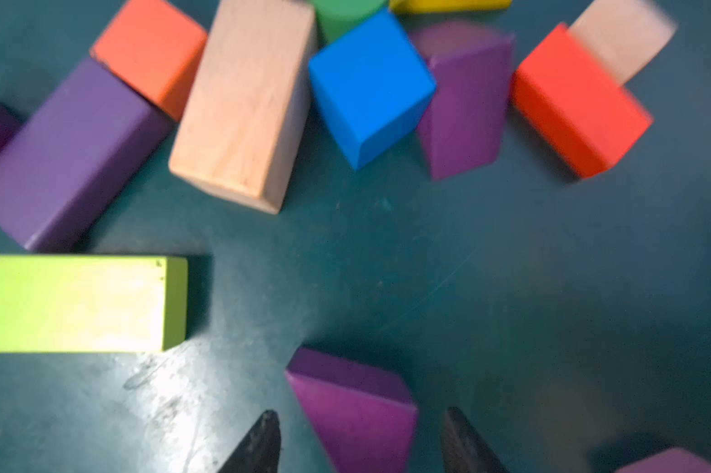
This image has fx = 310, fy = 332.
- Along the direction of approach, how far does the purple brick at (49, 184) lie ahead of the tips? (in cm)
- Around 4.1 centimeters to go.
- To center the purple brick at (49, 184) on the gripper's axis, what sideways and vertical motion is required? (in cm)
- You'd move 10.7 centimeters to the left and 6.1 centimeters up.
